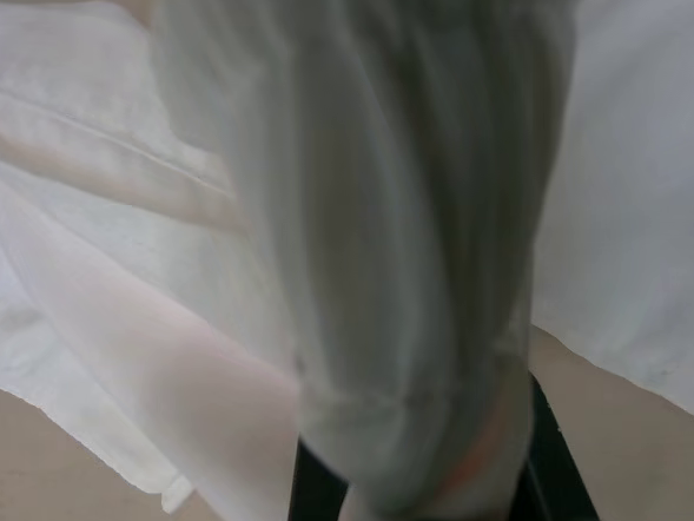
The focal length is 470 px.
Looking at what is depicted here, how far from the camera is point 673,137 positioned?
10.6 cm

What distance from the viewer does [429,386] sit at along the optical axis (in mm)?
74

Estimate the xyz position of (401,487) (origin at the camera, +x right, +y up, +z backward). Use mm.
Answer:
(7, -30, -60)

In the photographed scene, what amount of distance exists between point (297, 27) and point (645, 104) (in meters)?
0.08

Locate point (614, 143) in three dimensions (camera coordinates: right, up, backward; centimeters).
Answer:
(6.3, 2.8, -10.8)

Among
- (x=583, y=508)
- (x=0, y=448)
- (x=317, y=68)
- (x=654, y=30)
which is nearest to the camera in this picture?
(x=583, y=508)

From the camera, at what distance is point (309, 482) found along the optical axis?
6.1cm

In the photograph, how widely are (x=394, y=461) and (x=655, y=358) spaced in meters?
0.08

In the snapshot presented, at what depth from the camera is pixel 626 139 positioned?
0.11 m

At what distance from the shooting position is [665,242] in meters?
0.10

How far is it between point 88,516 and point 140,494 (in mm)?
26

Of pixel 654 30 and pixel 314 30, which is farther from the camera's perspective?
pixel 654 30

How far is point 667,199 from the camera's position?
0.346 feet

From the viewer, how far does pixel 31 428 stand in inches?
6.50

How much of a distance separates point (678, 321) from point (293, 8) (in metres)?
0.11

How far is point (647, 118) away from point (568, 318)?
0.167ft

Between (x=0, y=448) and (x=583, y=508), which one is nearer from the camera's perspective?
(x=583, y=508)

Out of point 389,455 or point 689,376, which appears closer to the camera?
point 389,455

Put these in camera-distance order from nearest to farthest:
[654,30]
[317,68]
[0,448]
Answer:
[317,68], [654,30], [0,448]

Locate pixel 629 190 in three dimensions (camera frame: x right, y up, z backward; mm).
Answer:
(66, 17, -107)

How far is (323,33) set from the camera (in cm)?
8.6

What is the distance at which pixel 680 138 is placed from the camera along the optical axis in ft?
0.35
